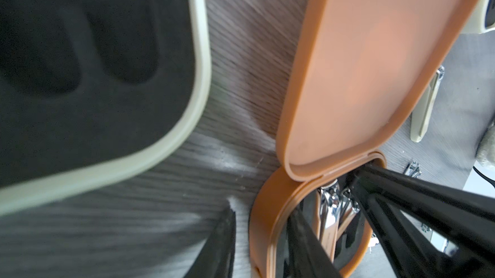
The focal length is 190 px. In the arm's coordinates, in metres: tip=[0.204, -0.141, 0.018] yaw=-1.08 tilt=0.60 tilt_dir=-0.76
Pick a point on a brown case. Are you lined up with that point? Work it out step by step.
Brown case: pixel (362, 53)
Where the gripper would land if lowered straight down: (256, 220)
Offset right in the picture ≈ 0.035 m
Offset up in the picture ≈ 0.076 m
Picture right, in the arm's axes = (cos(yaw), sin(yaw)) = (cos(-1.08), sin(-1.08)) = (0.471, -0.882)
Picture up, in the arm's axes = (-sin(yaw), cos(yaw)) = (0.882, 0.471)
Move = offset right × picture right + offset up × picture up = 0.035 × (0.471, -0.882) + 0.076 × (0.882, 0.471) = (0.084, 0.005) m
Goal = tip + move = (0.204, -0.141) + (0.084, 0.005) = (0.288, -0.136) m
Length of the move = √(0.084² + 0.005²) = 0.084 m
Lined up (within 0.02 m)? 0.084 ≥ 0.02, so no
